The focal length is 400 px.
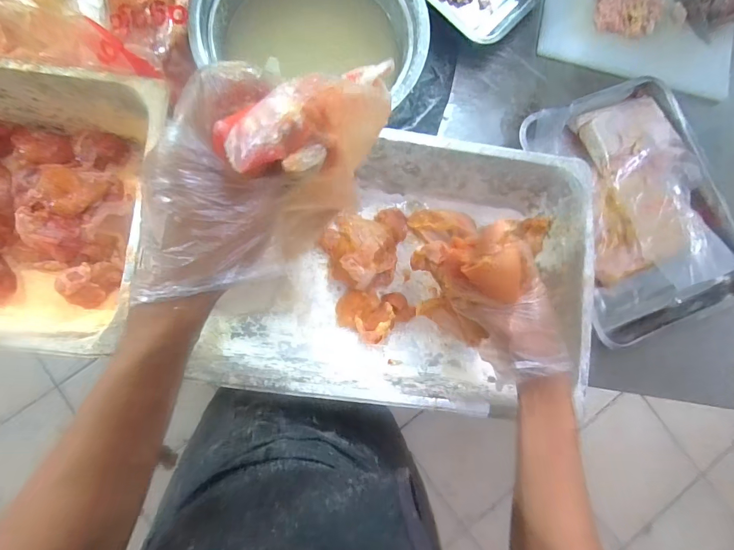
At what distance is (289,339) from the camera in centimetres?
59.9

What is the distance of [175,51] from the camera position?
1.857 ft

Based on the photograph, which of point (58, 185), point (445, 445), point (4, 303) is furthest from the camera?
point (445, 445)

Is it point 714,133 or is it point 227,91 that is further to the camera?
point 714,133

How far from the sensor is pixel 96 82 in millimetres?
486

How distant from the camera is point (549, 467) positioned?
380mm

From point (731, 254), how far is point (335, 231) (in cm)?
61.9

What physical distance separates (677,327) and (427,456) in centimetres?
115.6

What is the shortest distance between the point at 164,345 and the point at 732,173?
93.3cm

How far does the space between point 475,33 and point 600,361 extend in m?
0.570

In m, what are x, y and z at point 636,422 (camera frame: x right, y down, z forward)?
(1.035, 0.567, 1.549)

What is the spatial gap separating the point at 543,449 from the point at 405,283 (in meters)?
0.312

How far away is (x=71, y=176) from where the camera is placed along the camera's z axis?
0.533m

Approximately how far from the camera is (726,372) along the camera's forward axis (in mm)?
670

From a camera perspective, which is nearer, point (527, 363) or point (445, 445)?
point (527, 363)

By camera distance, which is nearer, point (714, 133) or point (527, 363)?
point (527, 363)

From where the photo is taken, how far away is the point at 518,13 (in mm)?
655

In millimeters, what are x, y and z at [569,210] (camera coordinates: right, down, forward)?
(273, -88, 544)

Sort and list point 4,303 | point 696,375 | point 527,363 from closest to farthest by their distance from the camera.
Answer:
1. point 527,363
2. point 4,303
3. point 696,375

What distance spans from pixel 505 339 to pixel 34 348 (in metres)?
0.491

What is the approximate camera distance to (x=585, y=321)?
0.495 metres

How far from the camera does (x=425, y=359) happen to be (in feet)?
2.023

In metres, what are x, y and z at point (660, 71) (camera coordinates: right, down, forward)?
(0.523, -0.364, 0.718)
